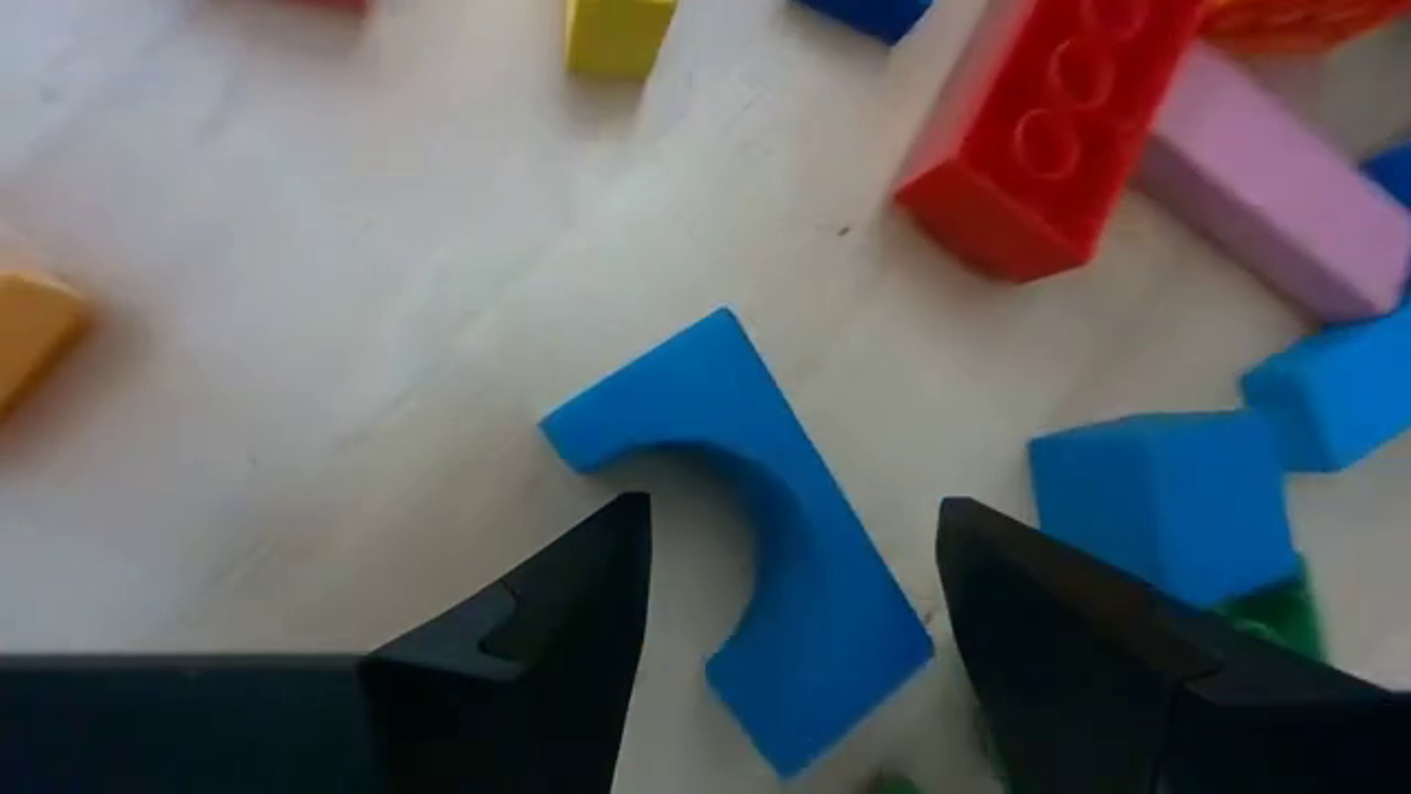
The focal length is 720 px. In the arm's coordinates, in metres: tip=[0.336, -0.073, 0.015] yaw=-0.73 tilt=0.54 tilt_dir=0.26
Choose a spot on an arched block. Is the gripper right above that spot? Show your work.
Arched block: at (821, 578)
Going straight down, the gripper lands at: (743, 521)
Gap right in the image ≈ 0.006 m
Gap up in the image ≈ -0.008 m
Image right, in the arm's axes = (cos(yaw), sin(yaw)) = (cos(-0.73), sin(-0.73)) = (0.745, -0.667)
Image up, in the arm's axes = (-sin(yaw), cos(yaw)) = (0.667, 0.745)
Move = gap right · image right + gap up · image up = 0.006 · (0.745, -0.667) + (-0.008) · (0.667, 0.745) = (-0.001, -0.010) m
New position = tip + move = (0.336, -0.073) + (-0.001, -0.010) = (0.335, -0.083) m
Length of the move = √((-0.001)² + (-0.010)²) = 0.010 m
Lined up (within 0.02 m)? 0.010 < 0.02, so yes
